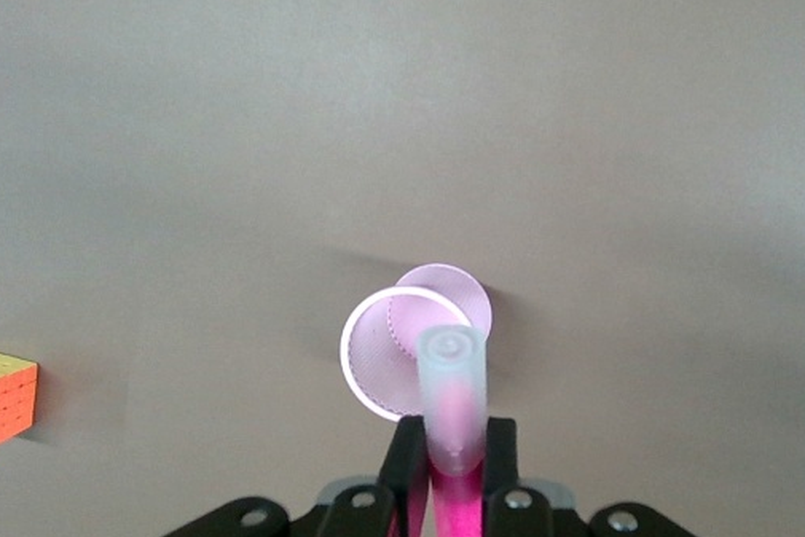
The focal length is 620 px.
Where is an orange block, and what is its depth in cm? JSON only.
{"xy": [5, 399], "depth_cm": 50.4}
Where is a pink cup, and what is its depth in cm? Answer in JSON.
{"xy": [378, 354], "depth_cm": 44.6}
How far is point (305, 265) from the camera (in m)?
0.489
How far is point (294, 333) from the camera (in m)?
0.499
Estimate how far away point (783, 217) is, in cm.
44.6
